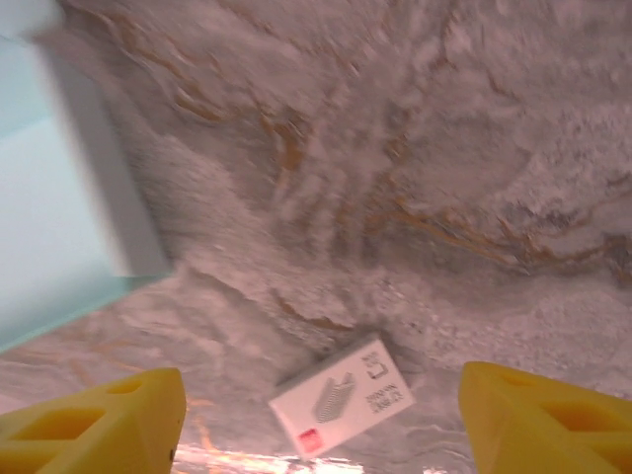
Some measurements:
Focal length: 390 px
At full length, the box at (356, 389) measures close to 0.053 m.
Width-wise, the box at (356, 389) comes in at 0.032 m.
The distance from the camera to the box at (356, 389) is 0.161 m.
